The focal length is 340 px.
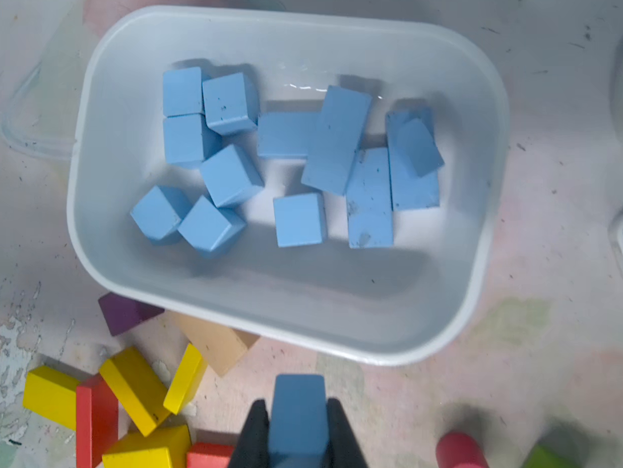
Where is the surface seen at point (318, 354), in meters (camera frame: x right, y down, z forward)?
(0.005, 0.082, 0.255)

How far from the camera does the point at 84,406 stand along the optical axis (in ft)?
0.826

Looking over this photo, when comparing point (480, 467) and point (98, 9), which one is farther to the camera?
point (98, 9)

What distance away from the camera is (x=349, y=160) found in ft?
0.703

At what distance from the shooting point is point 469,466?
0.213 meters

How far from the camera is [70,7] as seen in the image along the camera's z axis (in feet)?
0.902

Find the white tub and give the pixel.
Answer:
(323, 304)

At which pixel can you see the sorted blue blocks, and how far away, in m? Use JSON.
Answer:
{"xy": [335, 141], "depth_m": 0.215}

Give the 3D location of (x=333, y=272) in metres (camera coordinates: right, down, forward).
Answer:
(0.015, 0.026, 0.248)

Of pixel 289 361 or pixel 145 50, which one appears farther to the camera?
pixel 289 361

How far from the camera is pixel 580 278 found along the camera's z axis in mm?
227

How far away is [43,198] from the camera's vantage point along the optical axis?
0.286 meters

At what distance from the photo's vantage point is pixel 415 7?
0.234 meters

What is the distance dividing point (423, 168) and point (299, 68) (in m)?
0.105

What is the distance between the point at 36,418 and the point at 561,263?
43.3 cm

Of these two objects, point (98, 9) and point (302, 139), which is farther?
point (98, 9)

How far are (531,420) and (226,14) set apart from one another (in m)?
0.302

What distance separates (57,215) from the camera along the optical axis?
0.284 m

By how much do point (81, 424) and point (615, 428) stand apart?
0.365 metres
